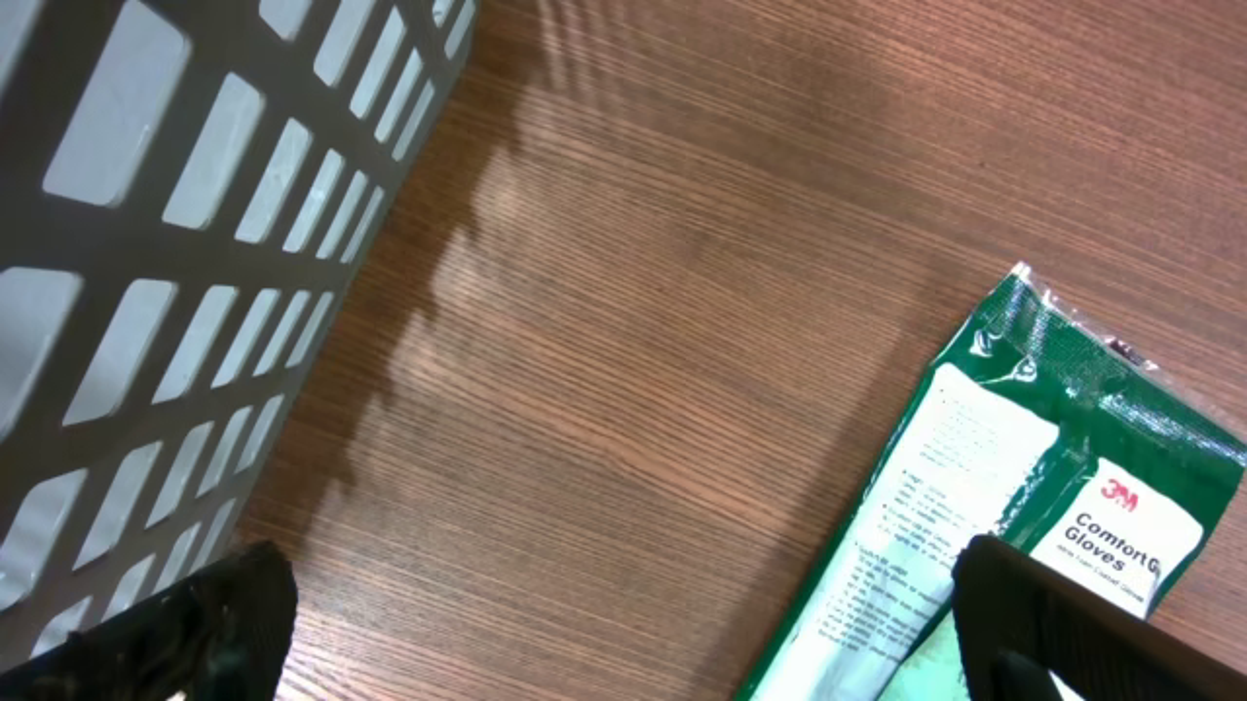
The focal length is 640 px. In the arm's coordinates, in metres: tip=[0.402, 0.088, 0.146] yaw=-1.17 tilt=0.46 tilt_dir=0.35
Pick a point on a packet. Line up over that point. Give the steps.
Packet: at (1055, 450)
Going straight down, the gripper lands at: (613, 439)
Offset right in the image: about 0.172 m
Offset up in the image: about -0.002 m
Image right, in the arm's axes = (cos(yaw), sin(yaw)) = (cos(-1.17), sin(-1.17)) = (0.390, -0.921)
Image up, in the arm's axes = (-sin(yaw), cos(yaw)) = (0.921, 0.390)
Move = offset right * image right + offset up * image up = 0.172 * (0.390, -0.921) + (-0.002) * (0.921, 0.390) = (0.065, -0.159) m
Target = tip + move = (0.402, 0.088) + (0.065, -0.159) = (0.467, -0.071) m
Distance to move = sqrt(0.065^2 + (-0.159)^2) = 0.172 m
Lined up before the move (within 0.02 m)? 0.172 >= 0.02, so no
